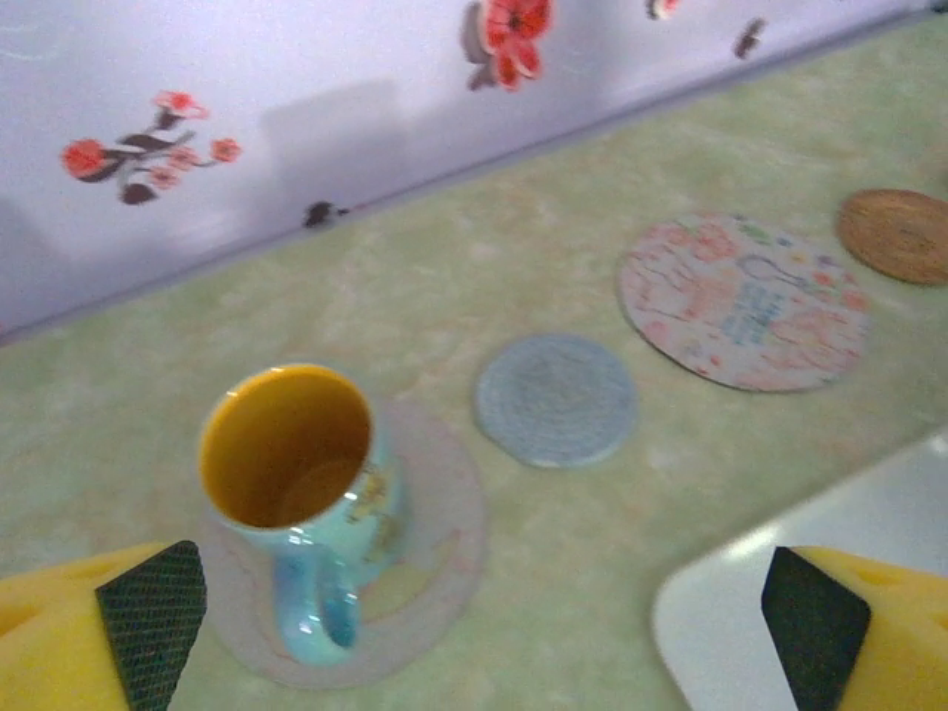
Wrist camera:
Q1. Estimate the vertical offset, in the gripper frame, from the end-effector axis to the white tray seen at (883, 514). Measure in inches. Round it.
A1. 7 in down

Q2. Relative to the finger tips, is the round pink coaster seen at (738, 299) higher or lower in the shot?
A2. higher

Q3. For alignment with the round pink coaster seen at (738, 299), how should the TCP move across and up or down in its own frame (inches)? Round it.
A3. 8 in right / 4 in down

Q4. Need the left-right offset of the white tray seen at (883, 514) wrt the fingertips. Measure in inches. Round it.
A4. 9 in right

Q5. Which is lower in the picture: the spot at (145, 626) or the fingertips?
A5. the spot at (145, 626)

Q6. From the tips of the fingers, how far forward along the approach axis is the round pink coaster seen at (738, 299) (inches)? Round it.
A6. 13 in

